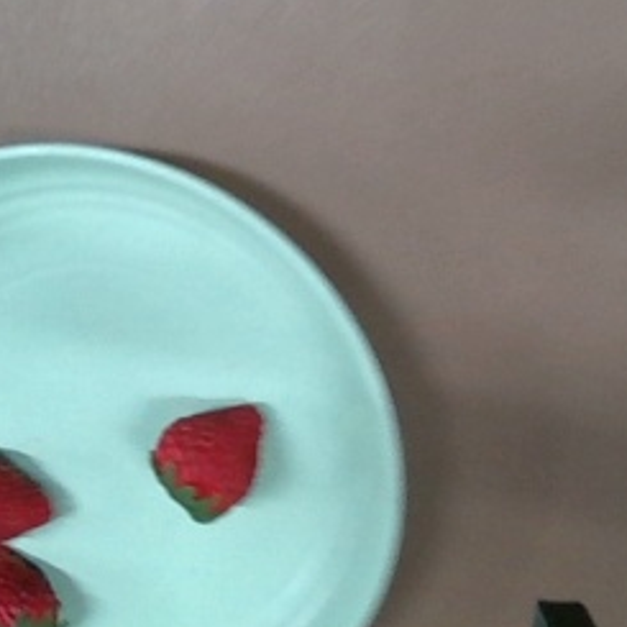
Q: How far apart, point to point, are the small red strawberry at pixel (203, 461) and the pale mint-green plate at pixel (44, 298)? Round it. Don't use digits.
A: eight centimetres
Q: Give me the width of the small red strawberry at pixel (203, 461), please. Round it. Don't use digits.
A: four centimetres
